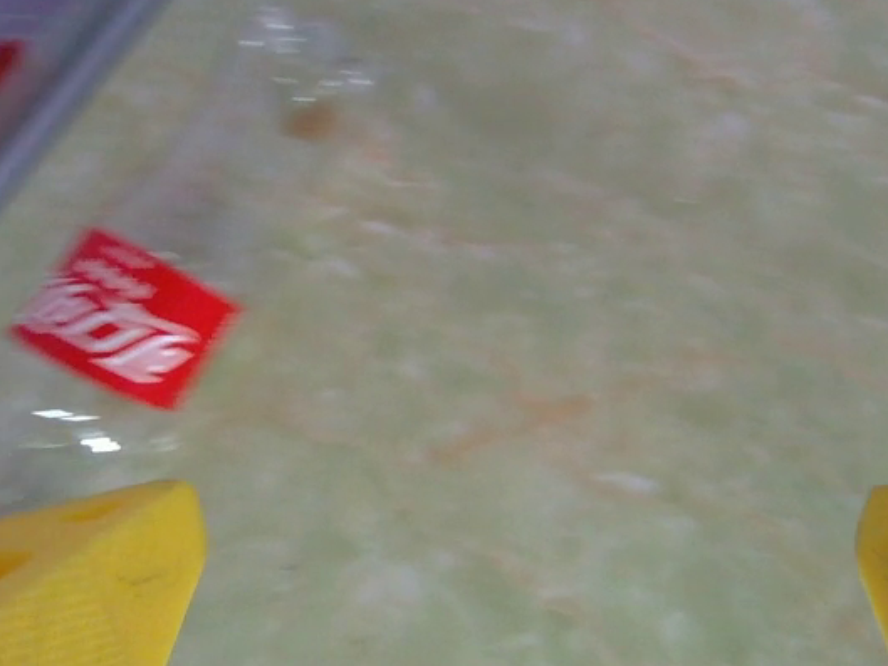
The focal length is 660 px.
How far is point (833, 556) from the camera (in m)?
0.298
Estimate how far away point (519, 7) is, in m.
0.345
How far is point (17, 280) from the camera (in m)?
0.277
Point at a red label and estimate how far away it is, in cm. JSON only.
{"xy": [125, 319], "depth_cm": 22.2}
